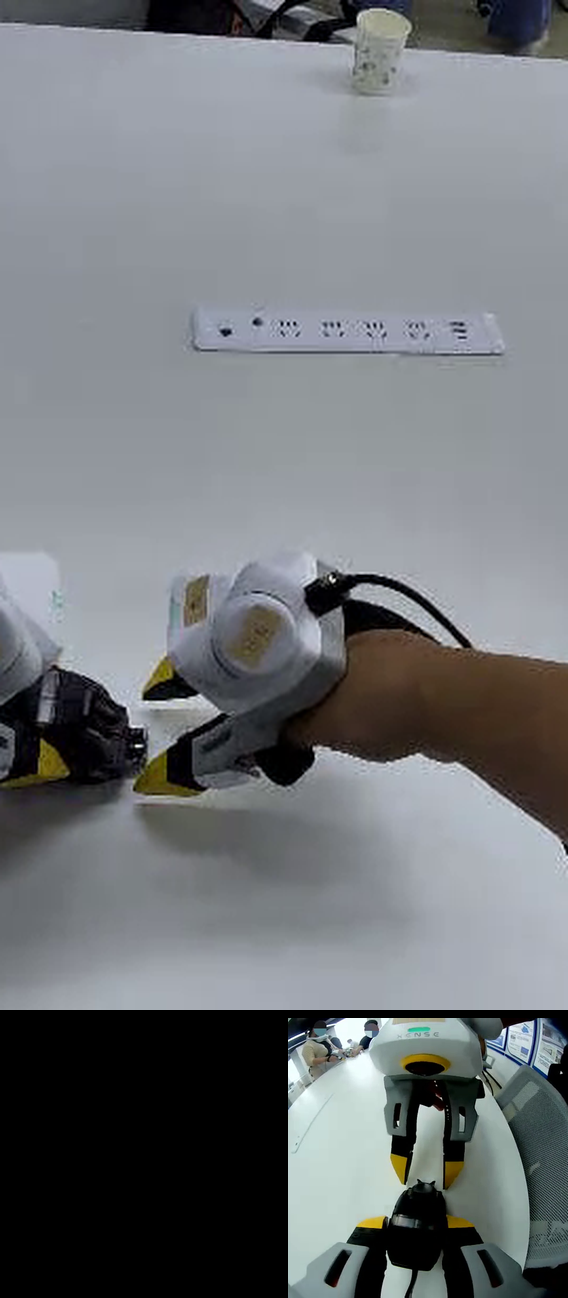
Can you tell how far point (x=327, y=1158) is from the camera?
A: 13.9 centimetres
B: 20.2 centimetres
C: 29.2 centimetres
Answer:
B
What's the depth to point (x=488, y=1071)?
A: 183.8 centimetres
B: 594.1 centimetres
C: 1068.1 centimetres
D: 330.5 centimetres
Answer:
A
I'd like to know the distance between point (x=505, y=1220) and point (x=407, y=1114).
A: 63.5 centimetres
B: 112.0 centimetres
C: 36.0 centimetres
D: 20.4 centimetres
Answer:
D
